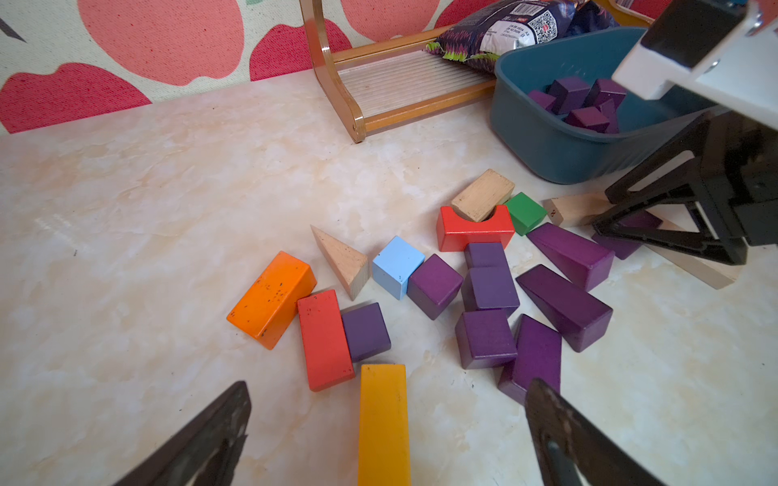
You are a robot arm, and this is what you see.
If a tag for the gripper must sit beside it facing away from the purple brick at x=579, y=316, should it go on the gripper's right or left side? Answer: left
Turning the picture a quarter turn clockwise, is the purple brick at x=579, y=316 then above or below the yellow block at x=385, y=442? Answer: below
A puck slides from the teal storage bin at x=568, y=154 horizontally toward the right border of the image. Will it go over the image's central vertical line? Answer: no
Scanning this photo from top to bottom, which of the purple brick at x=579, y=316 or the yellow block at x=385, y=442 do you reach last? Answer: the yellow block
